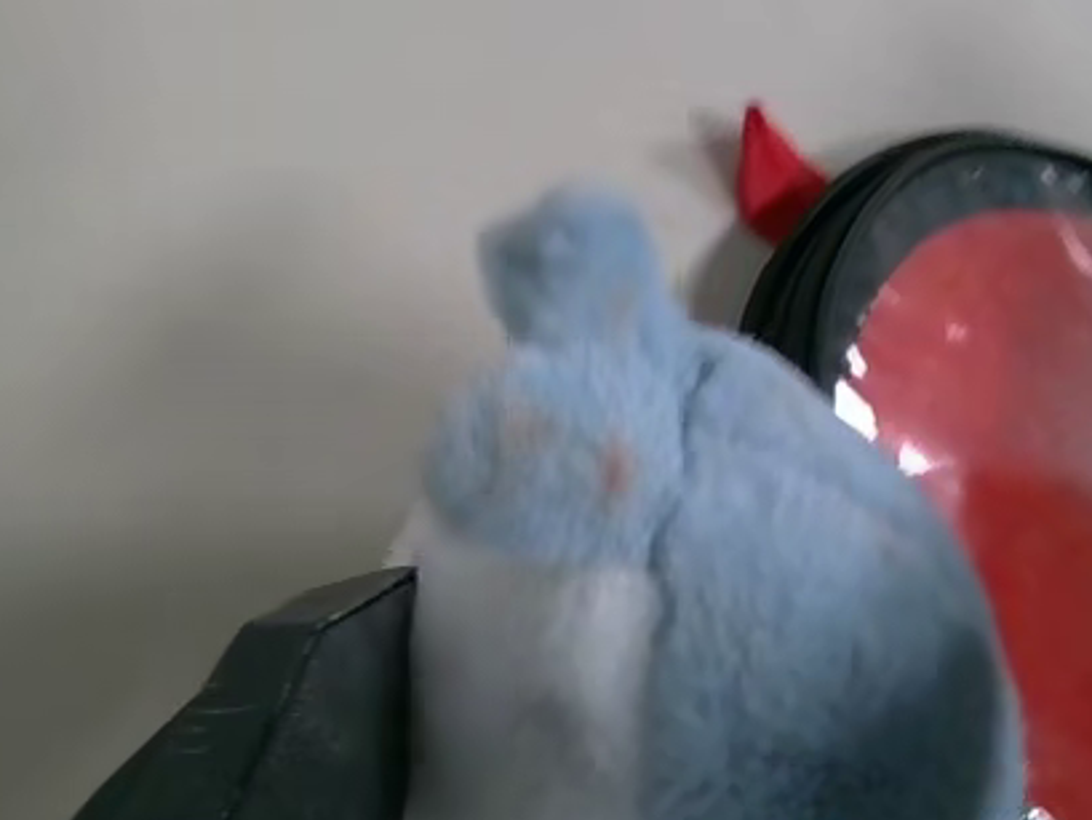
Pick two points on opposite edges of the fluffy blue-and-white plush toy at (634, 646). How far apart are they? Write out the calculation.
Real span ≈ 5.1 cm
Opposite edges: (416, 636), (1003, 663)
Span in the image = √((1003 - 416)² + (663 - 636)²) = 588 px
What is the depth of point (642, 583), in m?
0.081
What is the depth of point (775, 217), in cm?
19.7
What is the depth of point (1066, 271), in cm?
22.4
